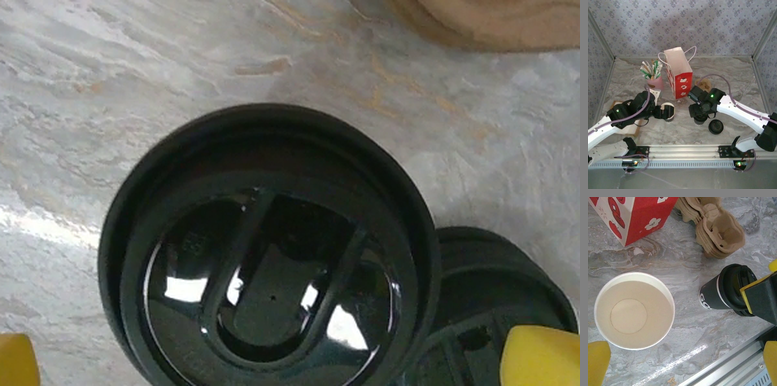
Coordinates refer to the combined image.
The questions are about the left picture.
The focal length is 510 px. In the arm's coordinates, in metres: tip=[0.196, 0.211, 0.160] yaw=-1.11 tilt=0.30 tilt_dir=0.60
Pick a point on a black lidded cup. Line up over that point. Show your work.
Black lidded cup: pixel (270, 280)
Spot straight below the gripper: (274, 302)
Error right in the image ≈ -0.001 m
Error up in the image ≈ 0.005 m
Image right, in the arm's axes = (cos(yaw), sin(yaw)) = (cos(-1.11), sin(-1.11)) = (0.445, -0.896)
Image up, in the arm's axes = (-sin(yaw), cos(yaw)) = (0.896, 0.445)
Move = error right · image right + error up · image up = -0.001 · (0.445, -0.896) + 0.005 · (0.896, 0.445) = (0.004, 0.003) m
Target = tip + move = (0.196, 0.211) + (0.004, 0.003) = (0.200, 0.214) m
Length of the move = √(0.004² + 0.003²) = 0.005 m
Lined up to begin with (within 0.02 m)? 0.005 < 0.02, so yes
